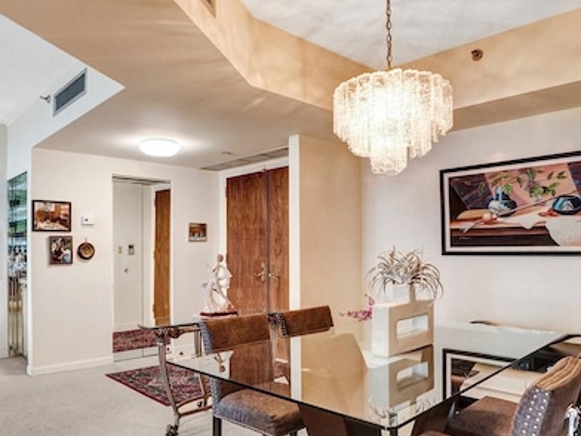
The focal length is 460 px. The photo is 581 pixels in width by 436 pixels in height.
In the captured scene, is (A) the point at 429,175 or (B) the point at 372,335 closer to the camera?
(B) the point at 372,335

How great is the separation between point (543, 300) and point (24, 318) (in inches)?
203

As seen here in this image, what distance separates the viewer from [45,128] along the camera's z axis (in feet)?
14.1

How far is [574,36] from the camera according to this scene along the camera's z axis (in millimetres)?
3197

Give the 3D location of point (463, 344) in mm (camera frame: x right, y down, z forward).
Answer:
(974, 731, 2704)

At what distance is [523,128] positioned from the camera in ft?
13.1

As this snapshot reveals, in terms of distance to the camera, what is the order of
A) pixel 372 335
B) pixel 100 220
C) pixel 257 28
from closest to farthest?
1. pixel 372 335
2. pixel 257 28
3. pixel 100 220

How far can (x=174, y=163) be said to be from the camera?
5650mm

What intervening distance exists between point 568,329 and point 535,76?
190 cm

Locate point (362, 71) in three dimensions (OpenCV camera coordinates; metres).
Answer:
(0.56, -1.16, 3.88)

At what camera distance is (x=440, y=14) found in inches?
121

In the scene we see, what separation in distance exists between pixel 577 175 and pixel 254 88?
98.0 inches

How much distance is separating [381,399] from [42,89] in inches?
168

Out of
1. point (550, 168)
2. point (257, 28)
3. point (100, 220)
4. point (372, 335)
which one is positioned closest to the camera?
point (372, 335)

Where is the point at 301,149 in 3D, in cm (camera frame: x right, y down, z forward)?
(9, -63, 433)

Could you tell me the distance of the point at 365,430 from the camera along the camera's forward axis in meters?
1.99

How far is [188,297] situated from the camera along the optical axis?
579cm

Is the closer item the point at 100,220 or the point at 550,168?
the point at 550,168

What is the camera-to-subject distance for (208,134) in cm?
424

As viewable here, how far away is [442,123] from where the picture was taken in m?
2.81

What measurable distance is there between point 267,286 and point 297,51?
2.78 meters

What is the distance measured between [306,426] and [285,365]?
30 cm

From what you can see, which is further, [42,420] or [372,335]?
[42,420]
